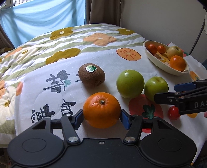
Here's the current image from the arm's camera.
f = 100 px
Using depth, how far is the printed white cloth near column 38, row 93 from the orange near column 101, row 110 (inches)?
6.2 in
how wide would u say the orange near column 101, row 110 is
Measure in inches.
2.0 in
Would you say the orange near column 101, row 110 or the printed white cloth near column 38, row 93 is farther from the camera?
the printed white cloth
